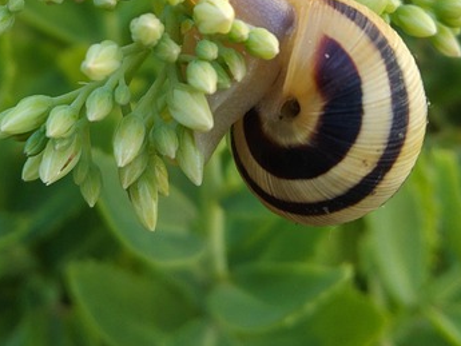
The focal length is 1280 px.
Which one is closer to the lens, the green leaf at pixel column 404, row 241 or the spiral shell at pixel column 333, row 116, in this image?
It looks like the spiral shell is nearer.
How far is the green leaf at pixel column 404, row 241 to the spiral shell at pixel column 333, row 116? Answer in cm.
My estimate is 6.9 cm.
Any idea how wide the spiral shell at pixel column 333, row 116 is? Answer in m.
Roughly 0.020 m.
